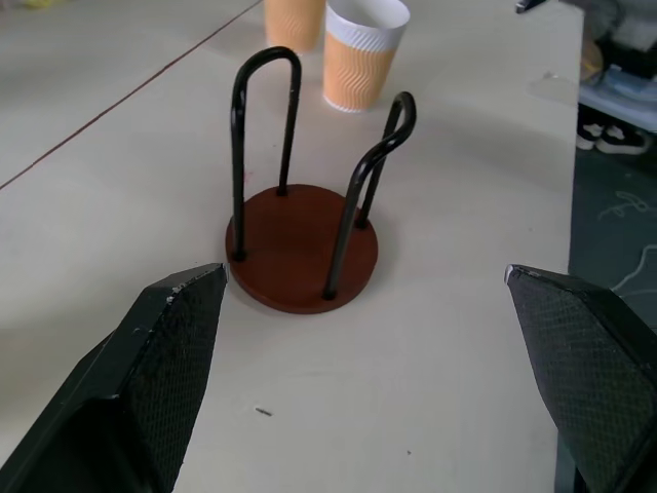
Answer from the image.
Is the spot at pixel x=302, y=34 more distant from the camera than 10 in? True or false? True.
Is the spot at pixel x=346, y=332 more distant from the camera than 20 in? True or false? False.
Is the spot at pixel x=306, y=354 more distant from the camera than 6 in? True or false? True.
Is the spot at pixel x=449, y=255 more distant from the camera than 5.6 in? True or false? True.
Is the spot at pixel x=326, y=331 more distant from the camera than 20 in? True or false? False.
